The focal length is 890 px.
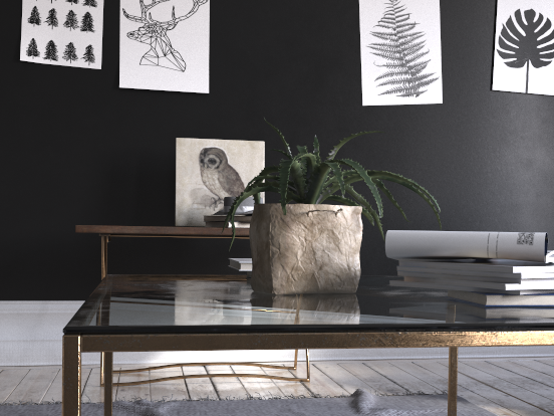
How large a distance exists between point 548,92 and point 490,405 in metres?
2.23

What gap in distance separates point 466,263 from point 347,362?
10.4ft

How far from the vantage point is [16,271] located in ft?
15.2

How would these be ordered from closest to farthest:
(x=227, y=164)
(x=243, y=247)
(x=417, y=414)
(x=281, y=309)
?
1. (x=281, y=309)
2. (x=417, y=414)
3. (x=227, y=164)
4. (x=243, y=247)

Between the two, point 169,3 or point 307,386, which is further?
point 169,3

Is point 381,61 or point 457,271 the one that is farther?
point 381,61

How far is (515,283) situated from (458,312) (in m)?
0.14

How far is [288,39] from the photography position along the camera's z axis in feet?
16.0

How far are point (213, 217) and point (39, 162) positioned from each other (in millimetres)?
1038

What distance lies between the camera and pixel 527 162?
5.07 metres

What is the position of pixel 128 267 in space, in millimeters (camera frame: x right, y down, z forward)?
(-768, 314, 4725)

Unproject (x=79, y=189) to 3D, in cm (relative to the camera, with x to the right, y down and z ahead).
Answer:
(-101, -9, 470)

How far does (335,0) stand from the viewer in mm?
4921

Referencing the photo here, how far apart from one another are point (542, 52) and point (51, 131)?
2.75 meters

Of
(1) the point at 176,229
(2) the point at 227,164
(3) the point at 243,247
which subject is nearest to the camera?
(1) the point at 176,229

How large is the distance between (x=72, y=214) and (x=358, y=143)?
156cm

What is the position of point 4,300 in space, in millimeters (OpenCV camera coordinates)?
(-1373, 474, 4633)

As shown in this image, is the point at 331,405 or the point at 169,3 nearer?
the point at 331,405

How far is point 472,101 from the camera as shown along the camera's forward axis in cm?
502

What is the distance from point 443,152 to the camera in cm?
499

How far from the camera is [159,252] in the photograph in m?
4.75

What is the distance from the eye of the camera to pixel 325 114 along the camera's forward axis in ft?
16.1

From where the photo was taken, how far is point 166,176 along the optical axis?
477 centimetres
